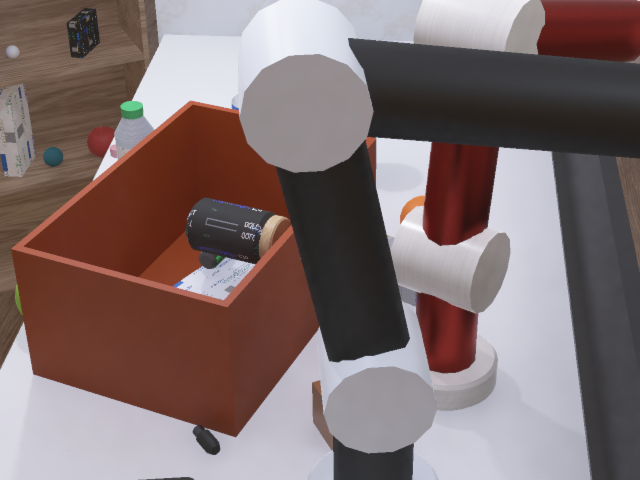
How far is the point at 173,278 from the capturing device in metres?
1.574

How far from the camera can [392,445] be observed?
3.678 feet

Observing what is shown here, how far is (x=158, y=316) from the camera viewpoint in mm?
1285

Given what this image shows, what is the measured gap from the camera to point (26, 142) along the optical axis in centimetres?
269.0

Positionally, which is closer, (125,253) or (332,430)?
(332,430)

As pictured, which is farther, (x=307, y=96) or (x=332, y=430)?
(x=332, y=430)

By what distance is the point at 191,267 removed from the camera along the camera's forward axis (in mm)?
1594

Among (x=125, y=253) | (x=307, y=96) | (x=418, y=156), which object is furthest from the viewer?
(x=418, y=156)

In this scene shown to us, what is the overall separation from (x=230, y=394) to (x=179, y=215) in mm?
403

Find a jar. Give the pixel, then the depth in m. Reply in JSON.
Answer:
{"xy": [233, 230], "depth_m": 1.405}

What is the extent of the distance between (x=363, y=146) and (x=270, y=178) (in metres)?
0.621

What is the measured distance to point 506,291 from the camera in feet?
5.071

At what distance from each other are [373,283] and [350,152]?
5.52 inches

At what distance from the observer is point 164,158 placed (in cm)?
157.2

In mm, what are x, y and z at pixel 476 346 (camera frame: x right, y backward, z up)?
(174, -1398, -118)

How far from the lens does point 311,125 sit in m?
0.941

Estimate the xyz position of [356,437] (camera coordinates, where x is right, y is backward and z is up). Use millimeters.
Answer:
(32, -1113, -175)

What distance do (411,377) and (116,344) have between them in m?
0.390
